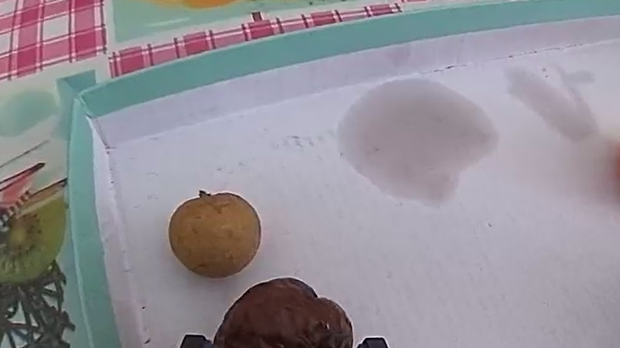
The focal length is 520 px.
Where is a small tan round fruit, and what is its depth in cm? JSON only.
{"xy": [215, 230], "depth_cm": 14.0}
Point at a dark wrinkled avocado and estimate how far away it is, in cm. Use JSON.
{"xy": [280, 345], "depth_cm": 11.5}
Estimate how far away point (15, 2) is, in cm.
20.7
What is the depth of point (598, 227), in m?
0.17
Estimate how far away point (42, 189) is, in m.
0.17
